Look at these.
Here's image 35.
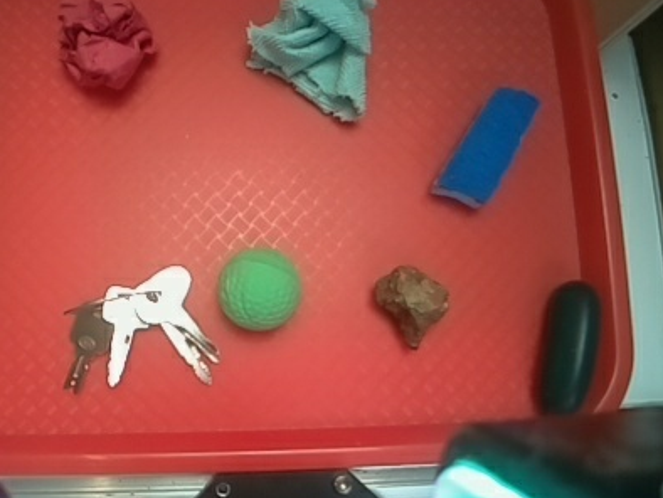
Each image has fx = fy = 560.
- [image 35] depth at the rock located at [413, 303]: 28.4 centimeters
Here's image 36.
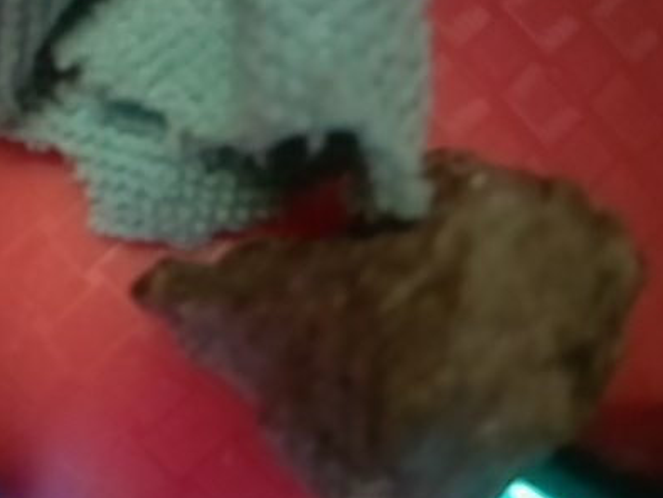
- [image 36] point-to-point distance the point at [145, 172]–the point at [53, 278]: 1.7 centimeters
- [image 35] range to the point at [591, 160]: 32.3 centimeters
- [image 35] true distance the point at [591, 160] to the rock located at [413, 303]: 13.0 centimeters
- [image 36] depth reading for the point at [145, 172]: 5.9 centimeters
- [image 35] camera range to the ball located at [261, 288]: 25.6 centimeters
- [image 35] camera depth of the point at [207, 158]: 29.8 centimeters
